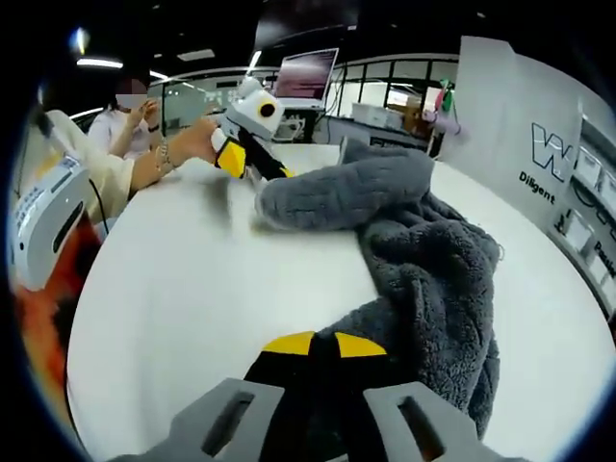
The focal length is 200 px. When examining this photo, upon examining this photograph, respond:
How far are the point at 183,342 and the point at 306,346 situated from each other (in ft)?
0.294

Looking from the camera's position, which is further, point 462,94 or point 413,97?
point 413,97

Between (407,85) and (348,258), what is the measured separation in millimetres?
4430

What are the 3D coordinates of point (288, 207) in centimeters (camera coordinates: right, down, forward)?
(-3.3, -3.4, 20.7)

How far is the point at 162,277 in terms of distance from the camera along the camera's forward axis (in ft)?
0.458

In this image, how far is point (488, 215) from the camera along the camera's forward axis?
392mm

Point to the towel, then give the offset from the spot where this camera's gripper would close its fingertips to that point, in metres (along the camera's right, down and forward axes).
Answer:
(423, 260), offset (0.072, -0.039, 0.021)

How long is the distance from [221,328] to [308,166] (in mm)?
371

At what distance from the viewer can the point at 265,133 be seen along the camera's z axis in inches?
10.84

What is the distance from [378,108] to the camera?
1.824 m

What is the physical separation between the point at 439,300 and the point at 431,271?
1.02 inches

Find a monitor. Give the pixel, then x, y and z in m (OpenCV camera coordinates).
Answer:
(306, 75), at (-0.052, -0.644, 0.603)

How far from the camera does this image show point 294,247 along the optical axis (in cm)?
20.0

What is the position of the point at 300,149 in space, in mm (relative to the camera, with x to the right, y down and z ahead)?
(-54, -256, 535)

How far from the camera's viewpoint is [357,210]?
0.698ft

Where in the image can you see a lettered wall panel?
(539,164)

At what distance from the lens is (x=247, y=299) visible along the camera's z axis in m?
0.144

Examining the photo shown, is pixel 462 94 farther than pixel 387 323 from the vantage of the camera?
Yes

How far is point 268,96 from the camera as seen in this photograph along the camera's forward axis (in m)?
0.237

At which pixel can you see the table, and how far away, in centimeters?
(192, 289), 14.0 centimeters

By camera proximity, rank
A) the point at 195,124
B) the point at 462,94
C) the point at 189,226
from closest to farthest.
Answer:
1. the point at 189,226
2. the point at 195,124
3. the point at 462,94
